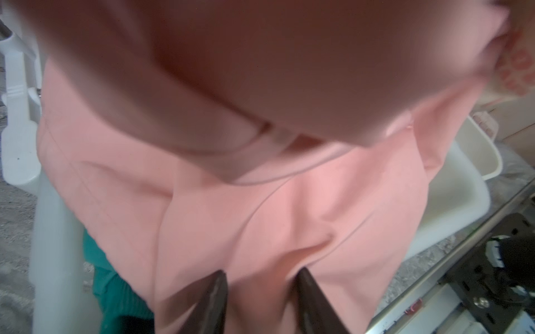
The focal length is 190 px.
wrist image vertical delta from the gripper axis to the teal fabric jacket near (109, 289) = 0.7 inches down
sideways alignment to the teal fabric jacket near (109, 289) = 3.5 inches left
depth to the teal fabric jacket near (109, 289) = 4.2 inches
